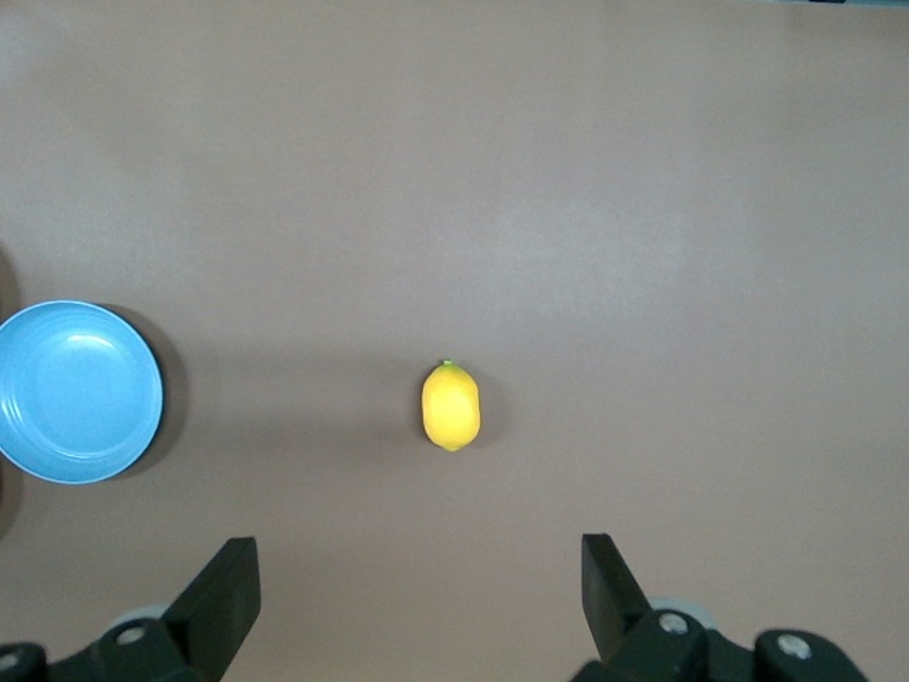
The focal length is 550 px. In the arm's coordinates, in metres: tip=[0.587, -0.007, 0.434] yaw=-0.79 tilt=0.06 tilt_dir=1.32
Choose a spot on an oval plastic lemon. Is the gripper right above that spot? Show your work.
Oval plastic lemon: at (449, 390)
Where the gripper would land: (455, 376)
Offset right in the image ≈ -0.006 m
Offset up in the image ≈ -0.013 m
Image right, in the arm's axes = (cos(yaw), sin(yaw)) = (cos(-0.79), sin(-0.79)) = (0.704, -0.710)
Image up, in the arm's axes = (-sin(yaw), cos(yaw)) = (0.710, 0.704)
Move = offset right · image right + offset up · image up = -0.006 · (0.704, -0.710) + (-0.013) · (0.710, 0.704) = (-0.013, -0.005) m
Goal = tip + move = (0.587, -0.007) + (-0.013, -0.005) = (0.574, -0.012) m
Length of the move = √((-0.013)² + (-0.005)²) = 0.014 m
Lined up (within 0.02 m)? 0.014 < 0.02, so yes
